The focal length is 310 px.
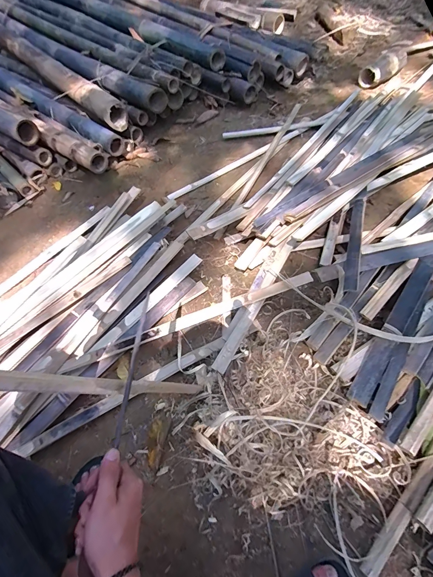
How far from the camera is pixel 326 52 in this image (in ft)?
5.225

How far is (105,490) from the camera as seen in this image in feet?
1.127

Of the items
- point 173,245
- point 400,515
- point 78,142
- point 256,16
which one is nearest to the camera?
point 400,515

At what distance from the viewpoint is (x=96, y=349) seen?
0.748 metres

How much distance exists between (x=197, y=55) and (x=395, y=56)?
2.836ft

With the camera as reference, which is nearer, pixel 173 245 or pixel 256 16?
pixel 173 245

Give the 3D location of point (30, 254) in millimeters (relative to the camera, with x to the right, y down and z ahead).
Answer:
(-586, -108, 982)

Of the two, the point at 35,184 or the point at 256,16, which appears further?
the point at 256,16

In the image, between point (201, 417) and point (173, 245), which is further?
point (173, 245)

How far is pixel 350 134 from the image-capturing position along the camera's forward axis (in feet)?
3.607

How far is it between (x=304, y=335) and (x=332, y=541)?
14.40 inches

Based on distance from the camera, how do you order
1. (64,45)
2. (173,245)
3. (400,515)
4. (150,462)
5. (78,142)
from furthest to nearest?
(64,45)
(78,142)
(173,245)
(150,462)
(400,515)

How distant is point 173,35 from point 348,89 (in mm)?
857

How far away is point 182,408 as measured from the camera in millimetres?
672

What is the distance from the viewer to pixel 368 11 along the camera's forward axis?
183.0cm

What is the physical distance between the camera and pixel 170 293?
2.659ft

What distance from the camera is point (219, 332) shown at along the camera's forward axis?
0.764 metres

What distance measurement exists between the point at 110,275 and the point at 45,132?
72.3 centimetres

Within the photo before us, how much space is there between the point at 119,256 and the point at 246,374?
0.489m

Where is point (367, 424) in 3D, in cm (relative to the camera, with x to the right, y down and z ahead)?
(29.5, 26.6, 60.8)

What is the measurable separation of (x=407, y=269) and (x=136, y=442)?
29.25 inches

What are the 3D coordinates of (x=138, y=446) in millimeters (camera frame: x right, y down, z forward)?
(-163, 331, 650)

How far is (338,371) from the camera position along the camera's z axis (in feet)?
2.096
